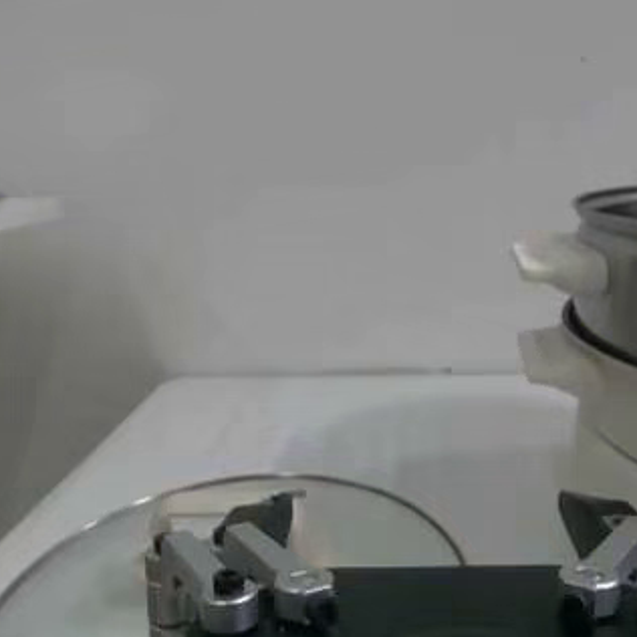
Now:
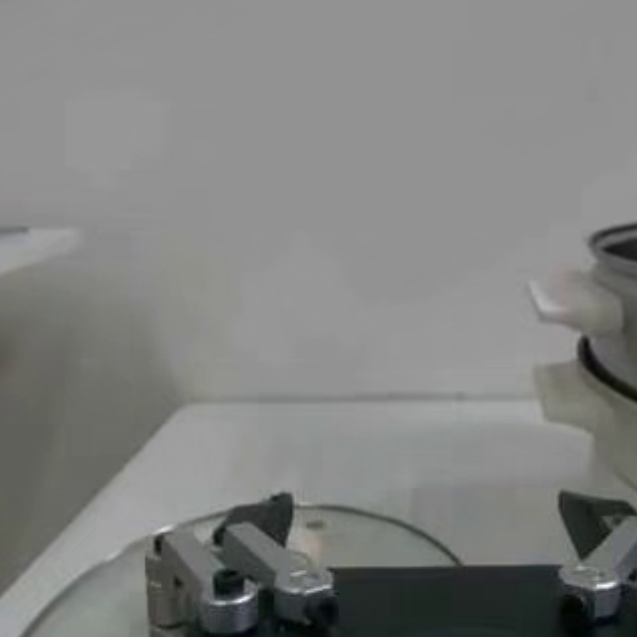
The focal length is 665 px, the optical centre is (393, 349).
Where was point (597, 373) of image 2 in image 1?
[583, 336]
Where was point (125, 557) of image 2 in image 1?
[104, 526]
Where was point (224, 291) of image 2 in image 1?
[207, 263]
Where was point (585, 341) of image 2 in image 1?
[571, 306]
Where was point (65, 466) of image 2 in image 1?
[47, 442]
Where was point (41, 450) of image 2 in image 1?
[22, 426]
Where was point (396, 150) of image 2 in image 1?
[381, 118]
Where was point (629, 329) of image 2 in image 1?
[615, 286]
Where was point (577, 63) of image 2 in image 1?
[566, 29]
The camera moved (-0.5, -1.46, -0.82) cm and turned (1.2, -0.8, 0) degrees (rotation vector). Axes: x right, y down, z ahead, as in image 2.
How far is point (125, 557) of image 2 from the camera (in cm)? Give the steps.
Match in image 1: (104, 526)
Lens distortion: small
Corrected for the turn = (104, 526) rotated by (-1.2, 0.8, 0) degrees = (113, 540)
Disparity in y = 540 - 557 = -17 px
Pixels from centre = 540 - 349 = 191 px
Depth = (focal length * move down - pixels from centre * move ahead) / disparity = (665 * (-1.46) - 191 * (-0.82)) / (-17) = (-970.9 - (-156.62)) / (-17) = -814.28 / (-17) = 47.9 cm
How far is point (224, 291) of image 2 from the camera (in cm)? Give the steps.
Match in image 1: (207, 263)
Lens distortion: small
Corrected for the turn = (207, 263) rotated by (-1.2, 0.8, 0) degrees = (217, 277)
Disparity in y = 277 - 291 = -14 px
Pixels from centre = 277 - 349 = -72 px
Depth = (focal length * move down - pixels from centre * move ahead) / disparity = (665 * (-1.46) - (-72) * (-0.82)) / (-14) = (-970.9 - 59.04) / (-14) = -1029.94 / (-14) = 73.6 cm
